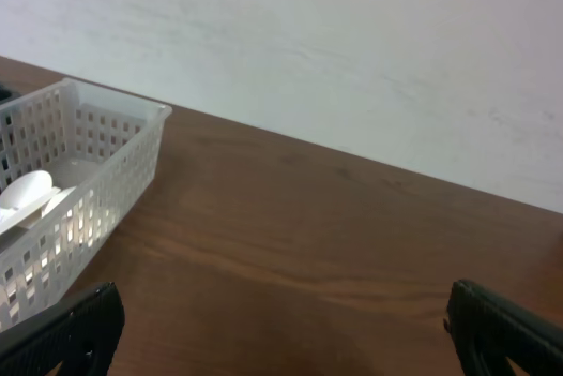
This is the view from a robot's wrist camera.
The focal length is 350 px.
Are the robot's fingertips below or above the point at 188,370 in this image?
above
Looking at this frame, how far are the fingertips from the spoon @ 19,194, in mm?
318 mm
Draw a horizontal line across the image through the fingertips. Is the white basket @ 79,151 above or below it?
above
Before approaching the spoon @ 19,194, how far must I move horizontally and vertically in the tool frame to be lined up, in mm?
left: 234 mm, down: 68 mm
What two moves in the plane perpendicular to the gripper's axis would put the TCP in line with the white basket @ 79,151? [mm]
left: 229 mm, down: 62 mm
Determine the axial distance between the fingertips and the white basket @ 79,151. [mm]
299 mm
